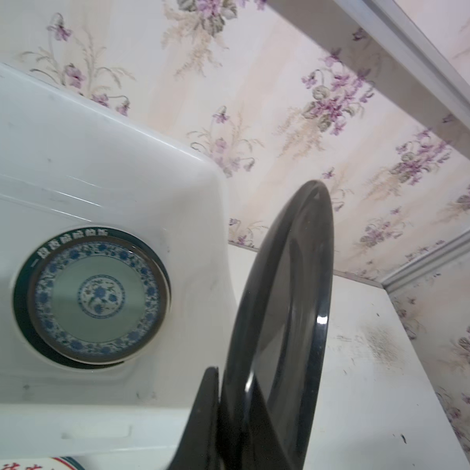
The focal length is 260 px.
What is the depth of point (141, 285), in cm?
36.0
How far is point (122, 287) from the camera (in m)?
0.346
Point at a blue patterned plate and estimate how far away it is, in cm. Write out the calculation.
Pixel: (93, 288)
Opposite edges: (45, 242), (136, 350)
Size in the image = √((136 - 45)² + (350 - 242)²) = 141 px
True size ≈ 16.9 cm
Depth = focal length · true size / size in the image = 260 · 16.9 / 141 = 31.2 cm
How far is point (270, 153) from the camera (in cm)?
45.1
